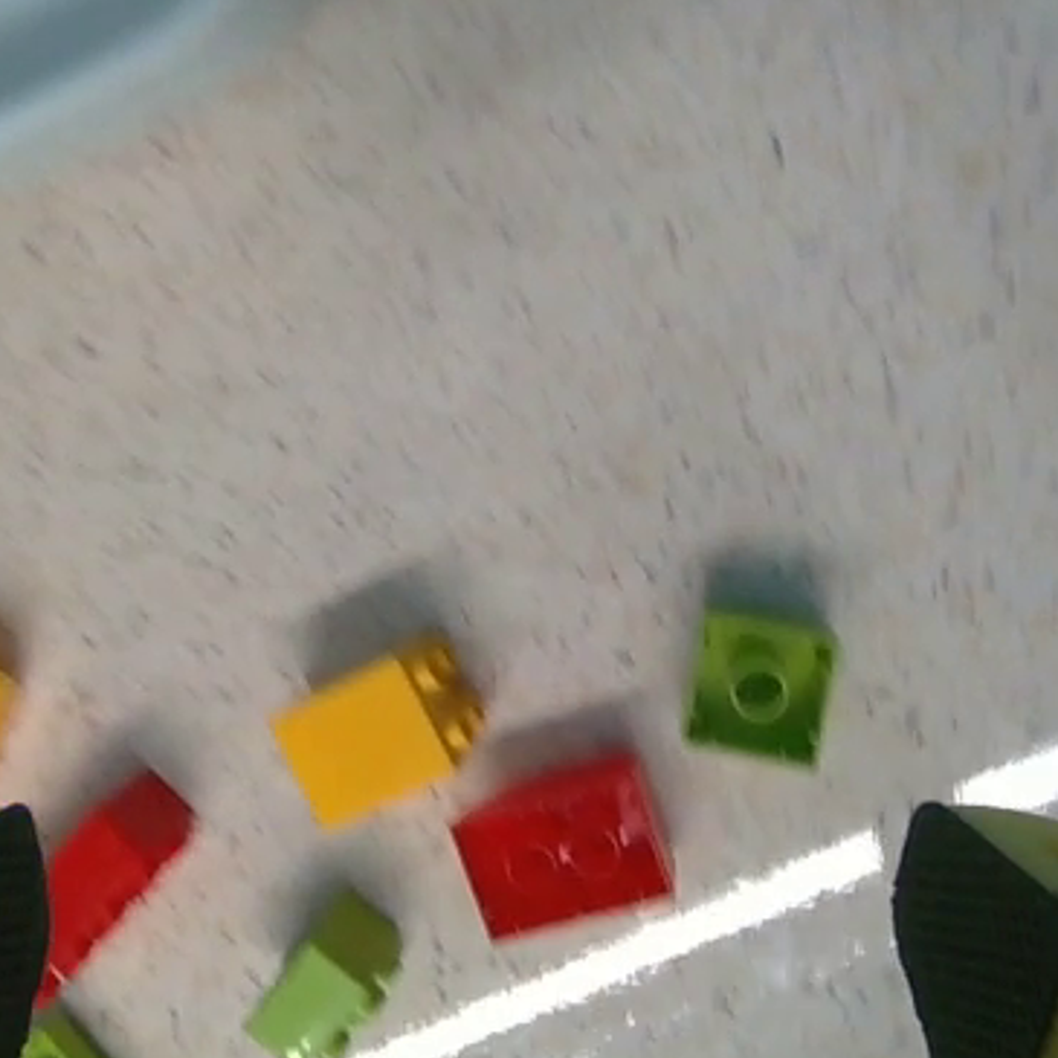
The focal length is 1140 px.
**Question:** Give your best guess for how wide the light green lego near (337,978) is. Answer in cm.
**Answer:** approximately 2.4 centimetres

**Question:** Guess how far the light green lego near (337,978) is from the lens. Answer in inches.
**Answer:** approximately 11.0 inches

